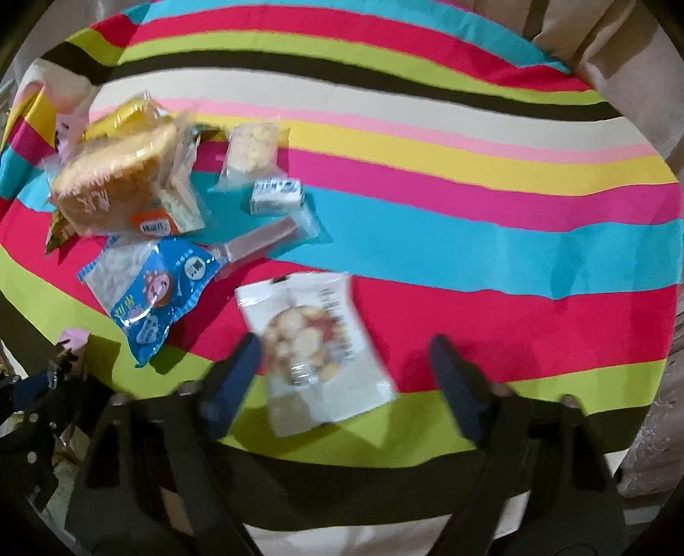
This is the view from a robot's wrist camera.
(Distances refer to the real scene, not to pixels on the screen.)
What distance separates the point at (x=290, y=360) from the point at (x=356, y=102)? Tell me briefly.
Best guess: 0.258 m.

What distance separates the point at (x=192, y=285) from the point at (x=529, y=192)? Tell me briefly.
Best guess: 0.279 m.

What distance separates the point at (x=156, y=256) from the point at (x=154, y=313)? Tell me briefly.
Best guess: 0.031 m.

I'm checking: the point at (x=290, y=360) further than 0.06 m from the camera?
yes

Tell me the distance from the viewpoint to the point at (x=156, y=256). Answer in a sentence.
I'd say 0.118 m.

